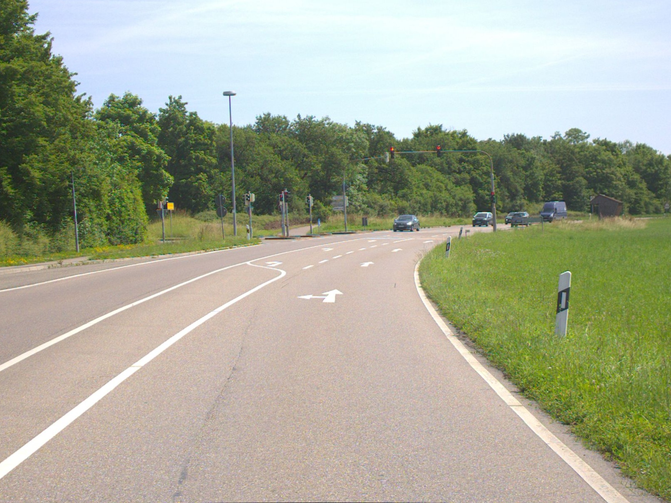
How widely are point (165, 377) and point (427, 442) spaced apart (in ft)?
14.9

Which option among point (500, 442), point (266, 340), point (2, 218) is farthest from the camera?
point (2, 218)

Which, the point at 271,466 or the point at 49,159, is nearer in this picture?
the point at 271,466

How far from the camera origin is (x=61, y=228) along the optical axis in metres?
69.1

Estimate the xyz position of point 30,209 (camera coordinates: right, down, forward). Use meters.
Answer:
(-13.35, -1.82, 62.84)

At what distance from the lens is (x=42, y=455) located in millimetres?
9311

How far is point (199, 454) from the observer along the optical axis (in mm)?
9402

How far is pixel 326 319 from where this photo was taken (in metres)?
21.9

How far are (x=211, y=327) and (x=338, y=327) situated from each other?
6.00 feet

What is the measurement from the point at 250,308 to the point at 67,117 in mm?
44015

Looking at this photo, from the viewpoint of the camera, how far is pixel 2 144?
62.6m

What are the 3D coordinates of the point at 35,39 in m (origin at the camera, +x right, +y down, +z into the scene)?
(-13.82, -9.71, 66.02)

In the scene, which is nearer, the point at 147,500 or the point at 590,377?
the point at 147,500

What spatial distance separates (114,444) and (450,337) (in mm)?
9563

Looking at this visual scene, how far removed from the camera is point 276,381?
44.6ft

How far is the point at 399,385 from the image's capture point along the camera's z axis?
1341 cm

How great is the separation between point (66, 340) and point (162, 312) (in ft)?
18.0

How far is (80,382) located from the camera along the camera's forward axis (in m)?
13.5

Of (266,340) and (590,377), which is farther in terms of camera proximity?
(266,340)

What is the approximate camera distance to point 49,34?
209 ft

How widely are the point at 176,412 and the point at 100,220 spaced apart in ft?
213

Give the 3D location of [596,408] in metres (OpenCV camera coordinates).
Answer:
(2.00, 1.19, 11.05)

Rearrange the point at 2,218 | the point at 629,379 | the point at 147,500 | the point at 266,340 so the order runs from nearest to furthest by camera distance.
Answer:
the point at 147,500 < the point at 629,379 < the point at 266,340 < the point at 2,218
